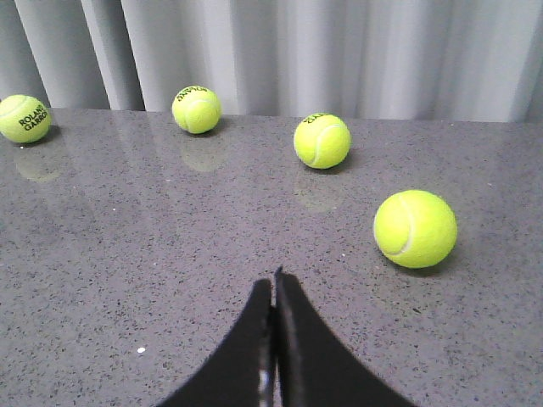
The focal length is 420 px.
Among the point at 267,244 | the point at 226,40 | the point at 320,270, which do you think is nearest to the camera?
the point at 320,270

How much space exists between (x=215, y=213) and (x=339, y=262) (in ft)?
0.484

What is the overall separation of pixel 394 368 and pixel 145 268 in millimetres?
227

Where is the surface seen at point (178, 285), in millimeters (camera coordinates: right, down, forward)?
(-79, 80, 365)

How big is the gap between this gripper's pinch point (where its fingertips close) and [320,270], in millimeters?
261

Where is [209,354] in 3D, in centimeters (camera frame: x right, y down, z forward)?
(-4.4, 11.7, 30.8)

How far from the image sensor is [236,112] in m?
0.667

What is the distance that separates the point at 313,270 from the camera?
1.224ft

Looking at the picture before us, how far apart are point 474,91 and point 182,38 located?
44.6 centimetres

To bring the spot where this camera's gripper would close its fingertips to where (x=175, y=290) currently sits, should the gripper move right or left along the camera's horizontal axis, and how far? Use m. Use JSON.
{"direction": "left", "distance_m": 0.084}

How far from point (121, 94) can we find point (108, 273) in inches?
16.20

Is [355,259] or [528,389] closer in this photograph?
[528,389]

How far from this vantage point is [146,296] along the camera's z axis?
1.171 feet

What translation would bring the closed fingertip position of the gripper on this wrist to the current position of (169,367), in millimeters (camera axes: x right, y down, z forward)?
(-74, 92, 184)

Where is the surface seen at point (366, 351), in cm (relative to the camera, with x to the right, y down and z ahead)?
(7.0, 11.4, 30.3)

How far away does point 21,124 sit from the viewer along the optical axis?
581 mm

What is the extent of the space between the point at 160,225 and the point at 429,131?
0.391m

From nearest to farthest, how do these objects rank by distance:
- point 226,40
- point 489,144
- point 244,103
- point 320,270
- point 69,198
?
1. point 320,270
2. point 69,198
3. point 489,144
4. point 226,40
5. point 244,103

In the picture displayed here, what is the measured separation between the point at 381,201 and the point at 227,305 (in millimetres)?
210

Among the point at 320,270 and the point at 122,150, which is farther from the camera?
the point at 122,150

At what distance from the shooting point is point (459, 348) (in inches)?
11.90

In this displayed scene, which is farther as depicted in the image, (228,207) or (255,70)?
(255,70)

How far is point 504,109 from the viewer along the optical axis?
0.600m

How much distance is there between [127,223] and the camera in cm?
44.4

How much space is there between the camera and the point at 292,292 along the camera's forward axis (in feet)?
0.335

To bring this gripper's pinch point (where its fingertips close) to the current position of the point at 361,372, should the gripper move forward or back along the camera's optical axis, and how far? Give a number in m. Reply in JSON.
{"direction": "back", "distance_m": 0.047}

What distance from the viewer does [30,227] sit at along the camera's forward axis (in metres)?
0.447
